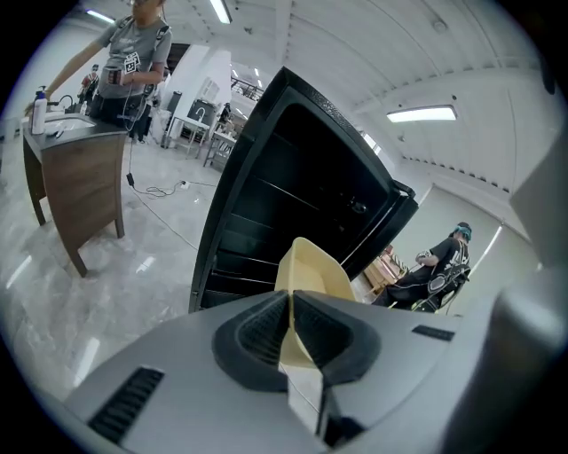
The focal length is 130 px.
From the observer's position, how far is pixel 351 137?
0.19m

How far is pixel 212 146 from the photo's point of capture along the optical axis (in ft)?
7.61

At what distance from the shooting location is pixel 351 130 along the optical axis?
0.588ft

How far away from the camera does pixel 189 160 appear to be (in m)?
2.29

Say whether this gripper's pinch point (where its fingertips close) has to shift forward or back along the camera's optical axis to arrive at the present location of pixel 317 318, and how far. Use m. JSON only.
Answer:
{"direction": "back", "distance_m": 0.031}

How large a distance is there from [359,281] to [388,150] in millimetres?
3317

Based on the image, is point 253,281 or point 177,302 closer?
point 253,281

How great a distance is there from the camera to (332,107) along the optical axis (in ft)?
0.51

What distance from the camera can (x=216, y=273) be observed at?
33.2cm

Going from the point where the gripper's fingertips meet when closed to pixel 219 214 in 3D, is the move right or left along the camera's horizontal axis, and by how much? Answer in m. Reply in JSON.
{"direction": "left", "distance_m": 0.116}

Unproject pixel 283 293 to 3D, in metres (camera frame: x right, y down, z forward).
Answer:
(-0.002, 0.056, 0.105)

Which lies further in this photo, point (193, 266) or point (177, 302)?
point (193, 266)

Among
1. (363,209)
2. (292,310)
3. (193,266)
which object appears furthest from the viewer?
(193,266)

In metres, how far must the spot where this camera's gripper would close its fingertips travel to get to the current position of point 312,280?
0.08

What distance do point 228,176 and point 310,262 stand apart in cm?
17.4

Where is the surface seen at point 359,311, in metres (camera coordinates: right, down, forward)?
(0.043, 0.049, 0.064)

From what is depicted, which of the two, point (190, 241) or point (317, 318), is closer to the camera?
point (317, 318)

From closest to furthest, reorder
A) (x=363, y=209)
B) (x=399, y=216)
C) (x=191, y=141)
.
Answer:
(x=399, y=216) < (x=363, y=209) < (x=191, y=141)

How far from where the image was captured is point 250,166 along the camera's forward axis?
0.18 m

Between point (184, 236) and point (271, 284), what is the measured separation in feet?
3.41

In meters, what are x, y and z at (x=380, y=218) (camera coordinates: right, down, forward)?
(0.244, -0.021, 0.304)

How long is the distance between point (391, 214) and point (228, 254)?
42.9 centimetres

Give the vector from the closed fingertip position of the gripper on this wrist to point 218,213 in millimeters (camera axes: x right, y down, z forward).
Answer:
(-117, -75, 94)

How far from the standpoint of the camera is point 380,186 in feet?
0.88

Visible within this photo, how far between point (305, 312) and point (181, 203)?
1.72m

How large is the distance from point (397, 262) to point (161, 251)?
10.351 feet

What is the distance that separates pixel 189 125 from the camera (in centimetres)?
211.3
